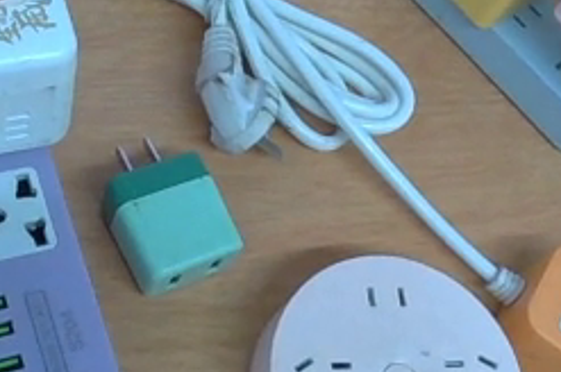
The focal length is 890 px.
- If this shot were printed on clear film and looked at from the front, would the green adapter appear on the right or left of the purple power strip?
A) right
B) left
- A) right
- Would denying that the purple power strip is to the left of the green adapter be a mistake?
A) no
B) yes
- B) yes
- A curtain is lowered over the photo from its top edge. Which of the purple power strip or the green adapter gets covered first?
A) the purple power strip
B) the green adapter
- B) the green adapter
- Moving your eyes downward from the top of the picture, which do you hit first: the green adapter or the purple power strip?
A) the purple power strip
B) the green adapter
- B) the green adapter
